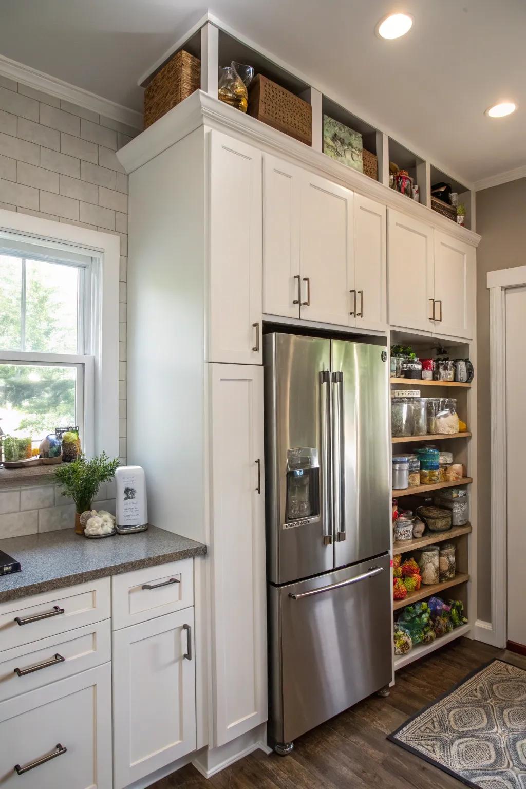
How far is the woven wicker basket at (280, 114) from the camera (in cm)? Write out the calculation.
Edge pixels: (248, 90), (312, 127)
Actual span ≈ 30.8 cm
Apparent span = sqrt((312 - 248)^2 + (127 - 90)^2) = 74 px
Focal length ≈ 510 px
Depth = focal length * actual span / apparent span = 510 * 30.8 / 74 = 212.3 cm
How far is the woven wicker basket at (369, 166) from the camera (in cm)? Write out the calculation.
Edge pixels: (363, 148), (376, 180)
Actual span ≈ 18.0 cm
Apparent span = sqrt((376 - 363)^2 + (180 - 148)^2) = 35 px
Depth = focal length * actual span / apparent span = 510 * 18.0 / 35 = 262.3 cm
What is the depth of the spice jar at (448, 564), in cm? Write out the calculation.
Edge pixels: (447, 543), (447, 581)
Actual span ≈ 24.3 cm
Apparent span = 581 - 543 = 38 px
Depth = focal length * actual span / apparent span = 510 * 24.3 / 38 = 326.1 cm
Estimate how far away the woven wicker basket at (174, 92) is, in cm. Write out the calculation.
Edge pixels: (198, 58), (144, 128)
Actual span ≈ 34.8 cm
Apparent span = sqrt((198 - 144)^2 + (128 - 58)^2) = 88 px
Depth = focal length * actual span / apparent span = 510 * 34.8 / 88 = 201.7 cm
